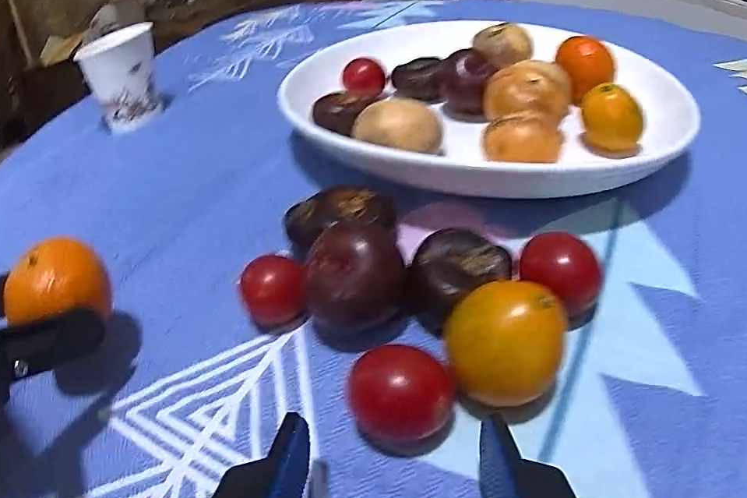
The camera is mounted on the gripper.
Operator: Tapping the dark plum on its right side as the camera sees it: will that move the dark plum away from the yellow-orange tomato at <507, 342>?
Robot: yes
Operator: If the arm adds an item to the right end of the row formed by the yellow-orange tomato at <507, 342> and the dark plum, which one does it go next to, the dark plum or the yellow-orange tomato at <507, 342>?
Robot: the yellow-orange tomato
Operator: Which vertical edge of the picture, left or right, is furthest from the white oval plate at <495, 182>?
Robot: left
